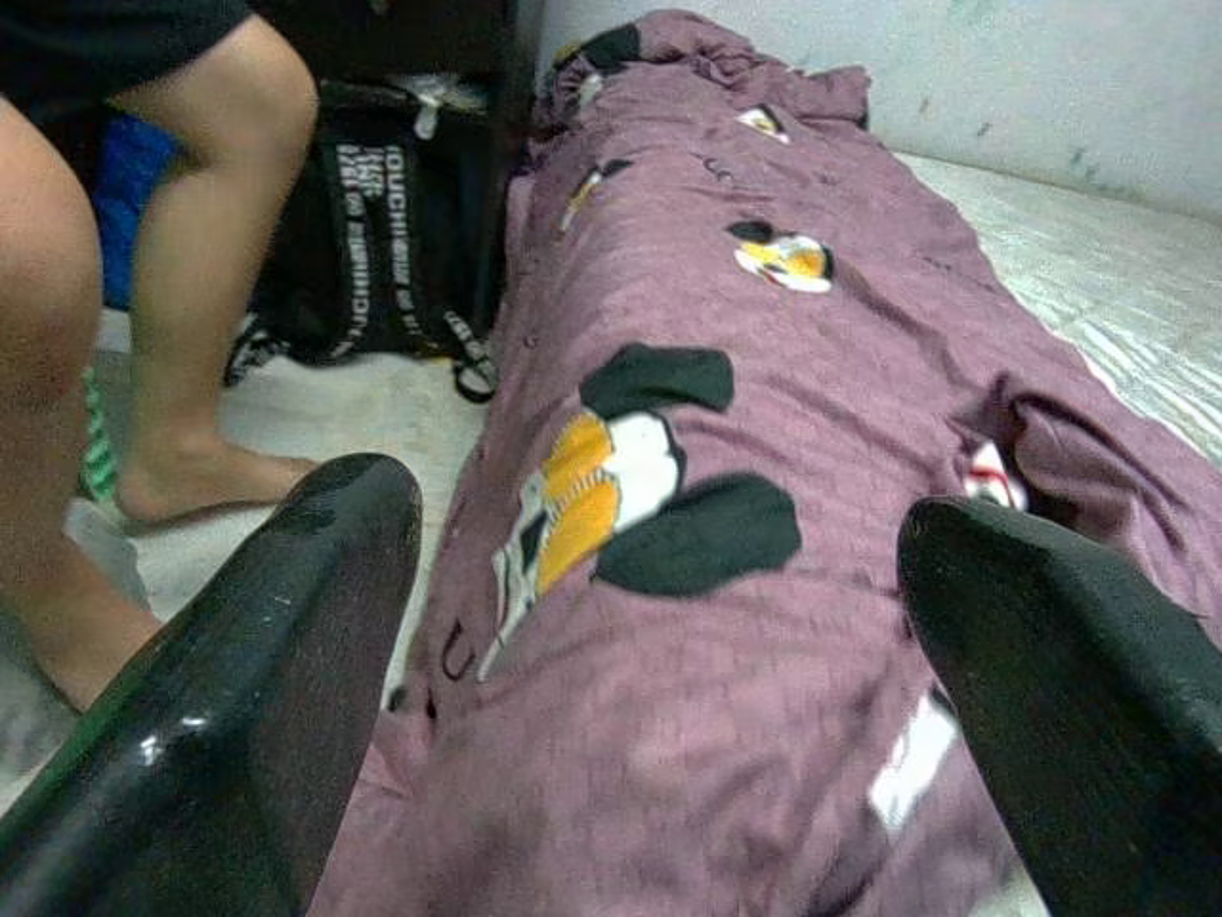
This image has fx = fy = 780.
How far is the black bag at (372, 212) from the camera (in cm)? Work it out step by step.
Physical size ≈ 36.8 cm
Endpoints: (362, 352), (381, 87)
Size in the image = √((381 − 362)² + (352 − 87)²) = 266 px
Depth = focal length × physical size ÷ size in the image = 780 × 36.8 ÷ 266 = 107.9 cm
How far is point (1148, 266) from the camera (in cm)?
105.8
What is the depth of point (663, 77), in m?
1.18
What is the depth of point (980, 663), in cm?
8.4
